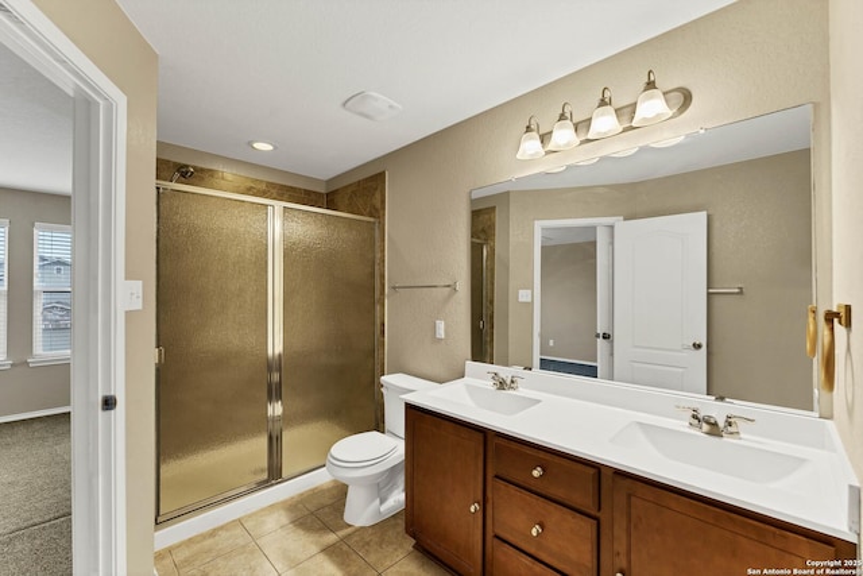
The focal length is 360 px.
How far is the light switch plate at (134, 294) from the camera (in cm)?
140.1
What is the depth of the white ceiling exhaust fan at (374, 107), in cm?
205.5
